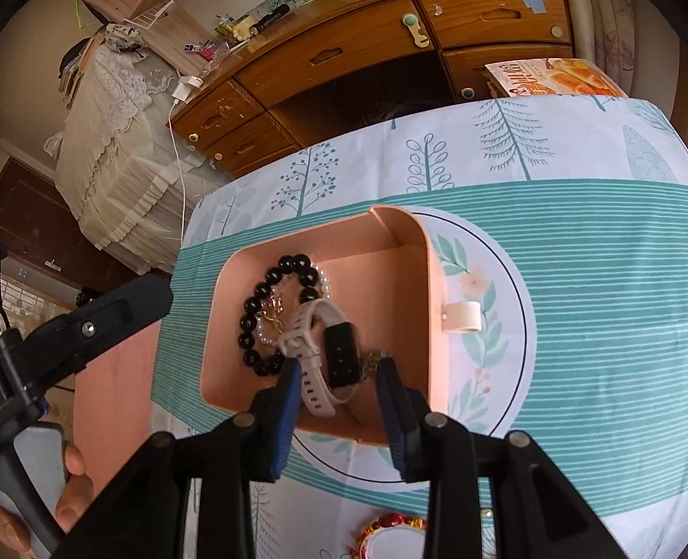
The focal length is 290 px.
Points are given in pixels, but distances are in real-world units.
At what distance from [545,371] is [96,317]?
0.213 metres

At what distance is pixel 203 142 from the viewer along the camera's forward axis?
811 mm

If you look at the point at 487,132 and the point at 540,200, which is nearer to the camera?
the point at 540,200

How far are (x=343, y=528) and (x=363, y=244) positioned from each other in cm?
20.9

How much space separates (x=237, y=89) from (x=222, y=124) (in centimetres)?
15.6

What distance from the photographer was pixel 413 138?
23.9 cm

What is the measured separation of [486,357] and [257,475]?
14.1cm

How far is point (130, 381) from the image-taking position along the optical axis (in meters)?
0.622

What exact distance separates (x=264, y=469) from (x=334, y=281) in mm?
169

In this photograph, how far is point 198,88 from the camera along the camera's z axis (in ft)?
2.196

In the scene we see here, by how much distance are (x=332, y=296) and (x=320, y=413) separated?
0.309 ft

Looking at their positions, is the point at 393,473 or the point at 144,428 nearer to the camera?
the point at 393,473

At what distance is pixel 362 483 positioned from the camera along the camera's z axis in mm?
152

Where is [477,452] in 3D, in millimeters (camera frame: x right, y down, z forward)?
(37, 47, 61)

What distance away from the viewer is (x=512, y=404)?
0.130m

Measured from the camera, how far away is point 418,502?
13.1 cm

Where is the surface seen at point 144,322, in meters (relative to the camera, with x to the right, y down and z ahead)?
(-0.074, 0.015, 0.086)

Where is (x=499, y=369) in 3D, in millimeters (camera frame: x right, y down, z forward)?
(91, 51, 142)

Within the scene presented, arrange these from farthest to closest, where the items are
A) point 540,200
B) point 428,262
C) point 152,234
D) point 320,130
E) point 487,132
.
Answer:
point 152,234, point 320,130, point 487,132, point 540,200, point 428,262

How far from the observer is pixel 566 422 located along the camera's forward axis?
108mm

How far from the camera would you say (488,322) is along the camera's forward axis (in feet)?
0.510

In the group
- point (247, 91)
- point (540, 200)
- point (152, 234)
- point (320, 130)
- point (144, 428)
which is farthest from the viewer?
point (152, 234)

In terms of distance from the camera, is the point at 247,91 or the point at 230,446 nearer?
the point at 230,446
